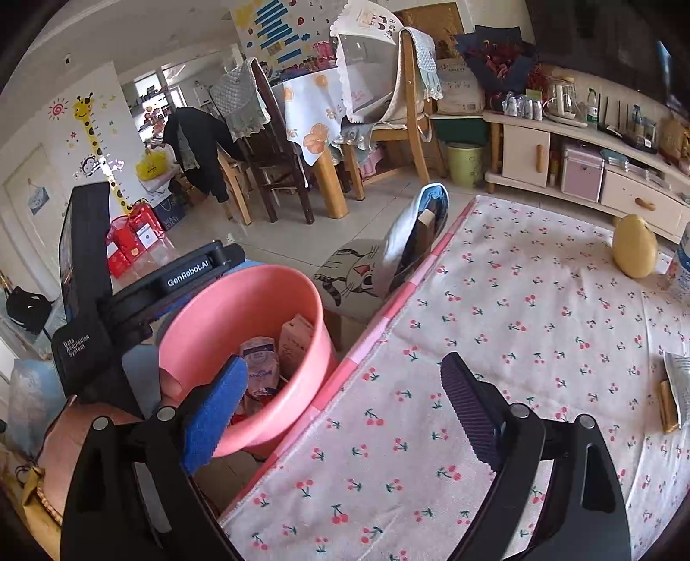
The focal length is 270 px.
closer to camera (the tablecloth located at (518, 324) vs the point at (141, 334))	the point at (141, 334)
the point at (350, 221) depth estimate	134cm
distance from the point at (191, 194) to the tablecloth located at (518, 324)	326cm
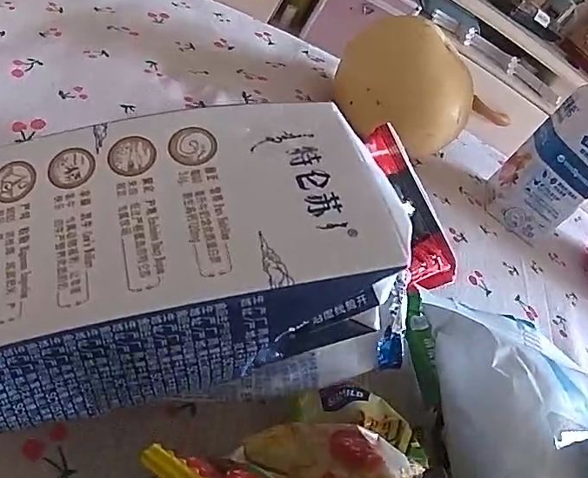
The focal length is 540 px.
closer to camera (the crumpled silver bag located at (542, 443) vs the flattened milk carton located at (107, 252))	the flattened milk carton
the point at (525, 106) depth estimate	130cm
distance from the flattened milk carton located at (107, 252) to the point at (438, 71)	22cm
